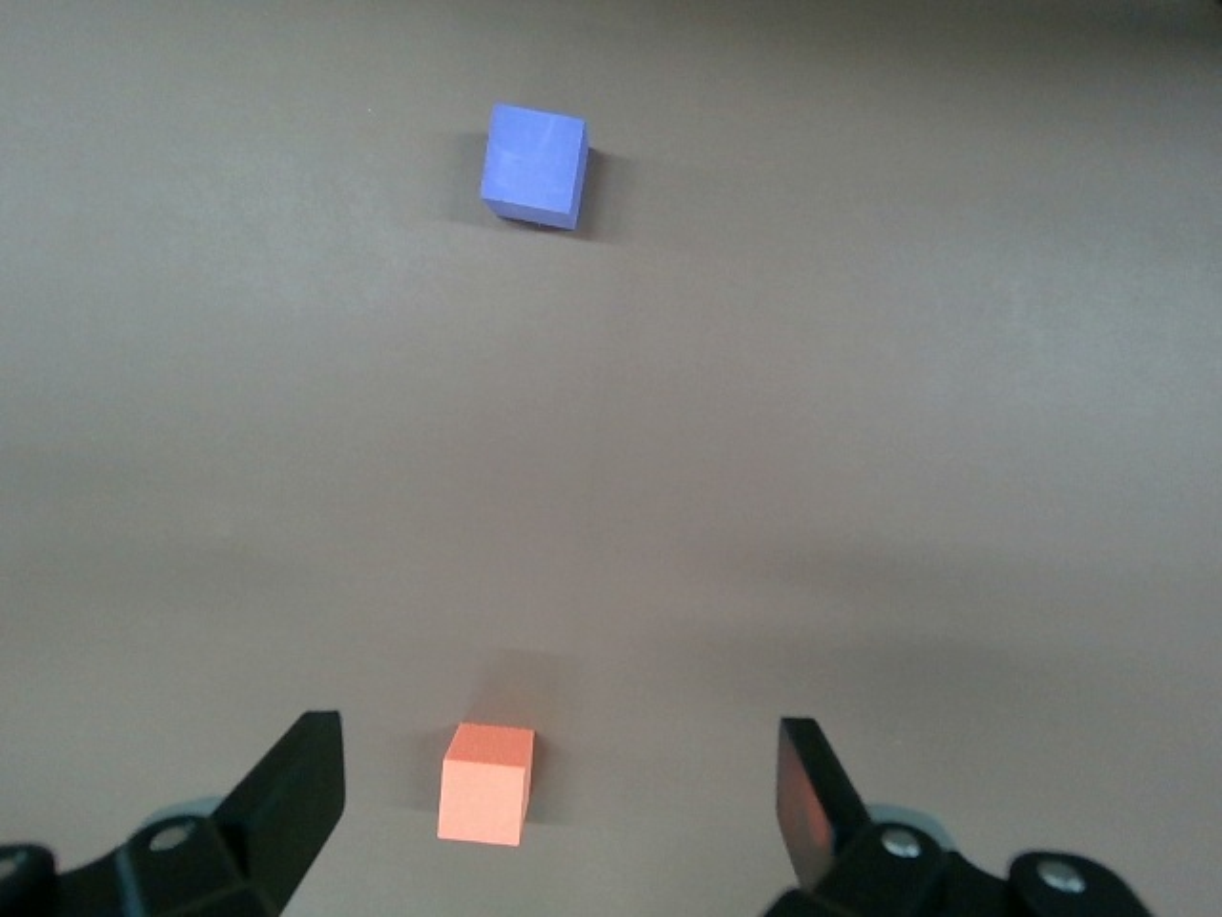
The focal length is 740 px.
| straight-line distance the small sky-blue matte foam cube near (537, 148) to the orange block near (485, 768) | 43 cm. |
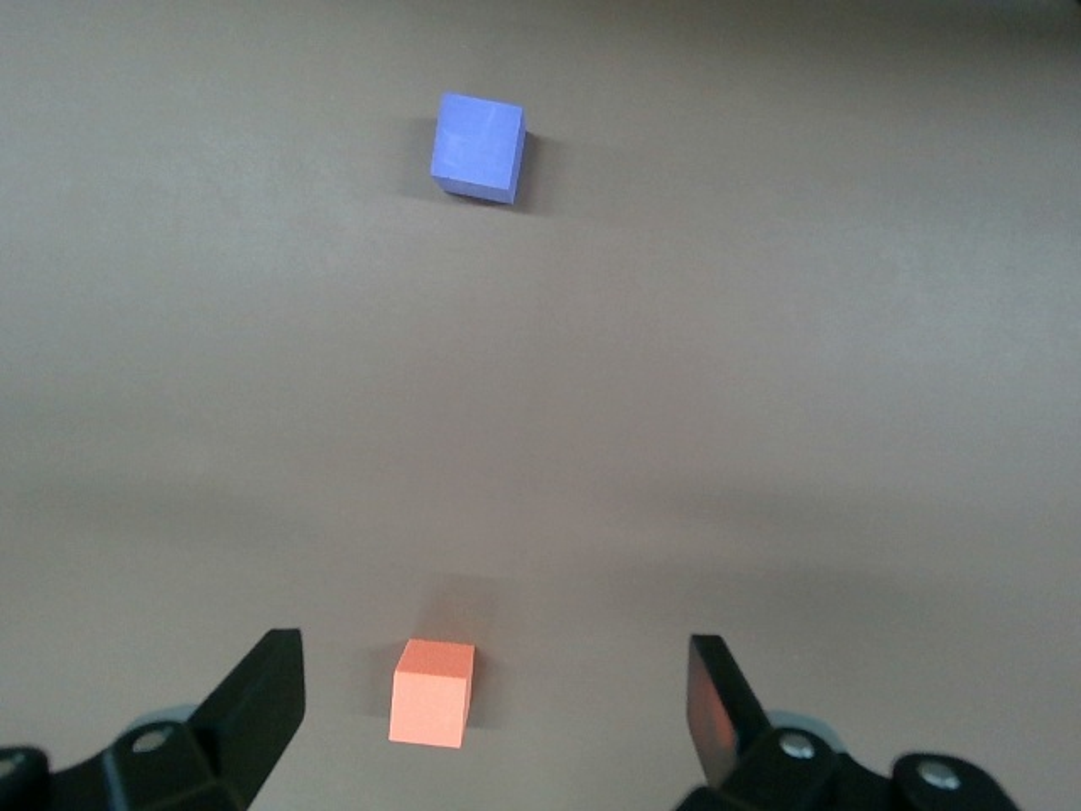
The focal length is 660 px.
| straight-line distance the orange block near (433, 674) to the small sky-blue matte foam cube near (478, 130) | 43 cm. |
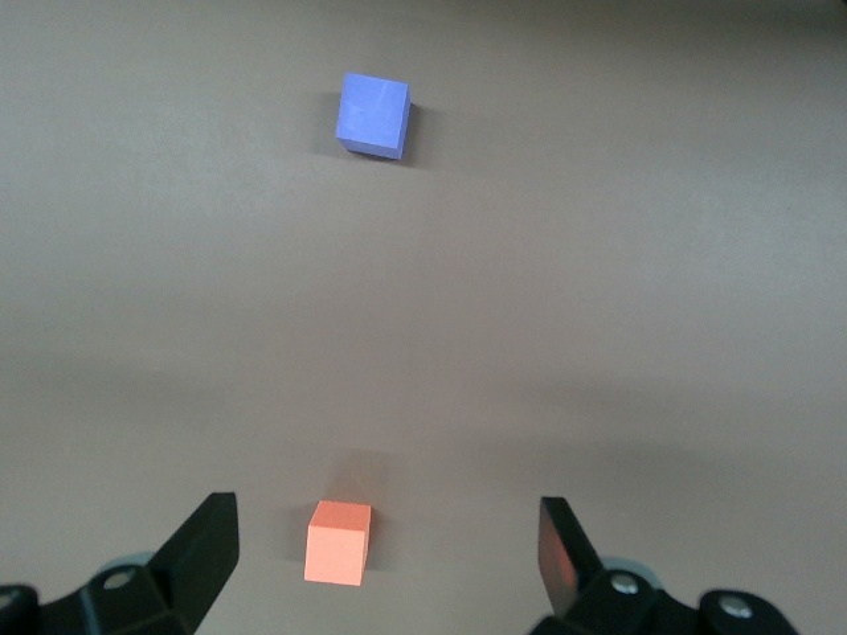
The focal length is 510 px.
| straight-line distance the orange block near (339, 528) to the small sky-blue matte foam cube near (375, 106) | 43 cm. |
